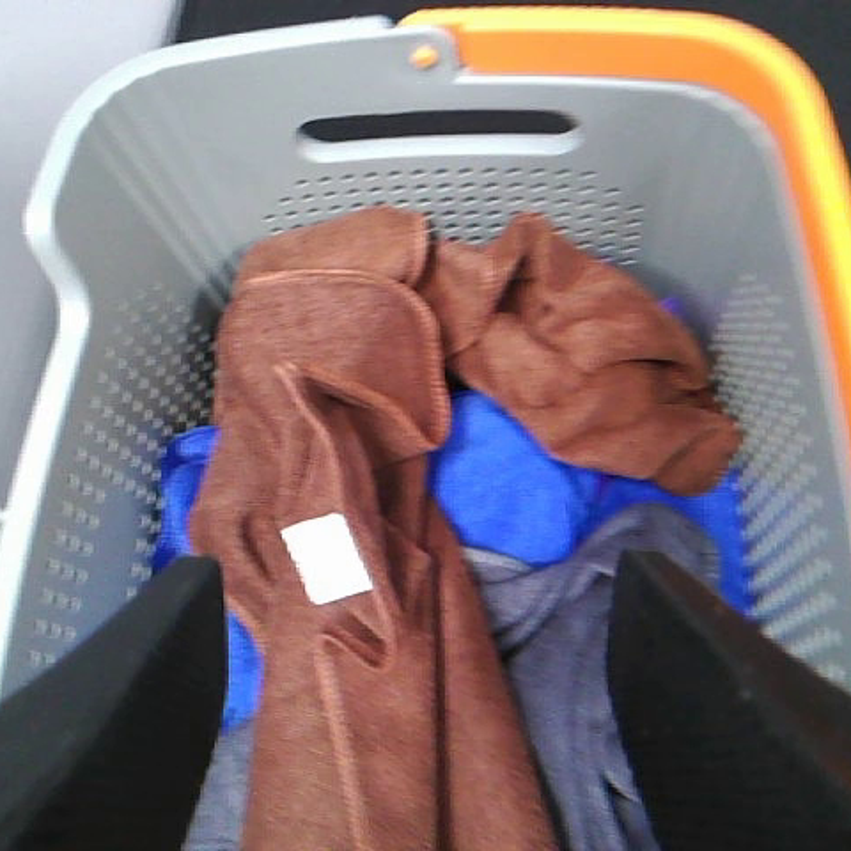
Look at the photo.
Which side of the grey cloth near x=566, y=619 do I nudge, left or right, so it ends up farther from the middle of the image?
left
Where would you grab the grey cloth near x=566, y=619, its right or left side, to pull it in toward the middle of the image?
left
